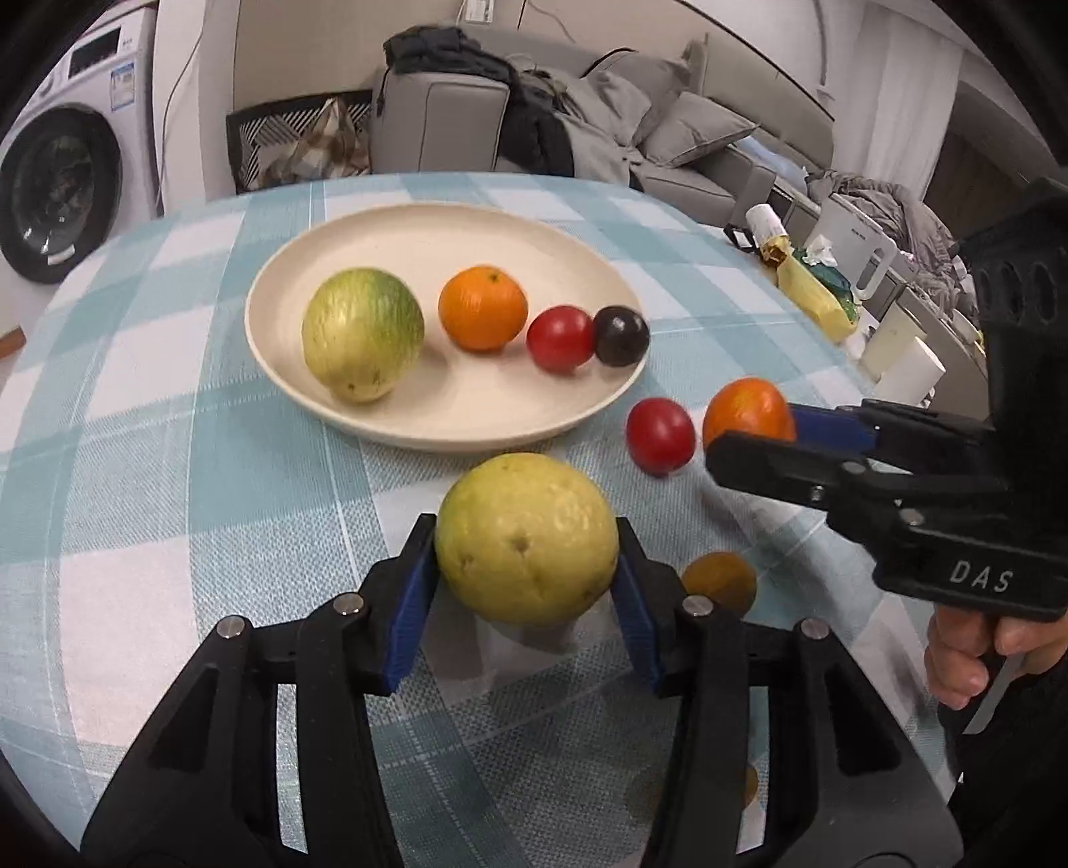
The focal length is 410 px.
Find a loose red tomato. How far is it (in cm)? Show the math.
Location: (660, 435)
Endpoints: (642, 400), (677, 471)
Apparent span = sqrt((677 - 642)**2 + (471 - 400)**2) = 79 px
Actual span ~ 3.2 cm
Distance from the camera = focal length * actual span / apparent span = 410 * 3.2 / 79 = 16.6 cm
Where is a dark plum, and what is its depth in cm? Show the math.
Location: (622, 335)
Endpoints: (621, 305), (622, 367)
Apparent span = sqrt((622 - 621)**2 + (367 - 305)**2) = 62 px
Actual span ~ 2.7 cm
Distance from the camera = focal length * actual span / apparent span = 410 * 2.7 / 62 = 17.9 cm
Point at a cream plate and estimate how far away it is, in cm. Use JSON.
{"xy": [434, 226], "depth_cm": 24.7}
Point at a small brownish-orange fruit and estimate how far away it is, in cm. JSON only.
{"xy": [719, 581], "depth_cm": 11.4}
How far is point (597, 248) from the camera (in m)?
0.308
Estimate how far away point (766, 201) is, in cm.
128.1
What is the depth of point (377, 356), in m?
0.131
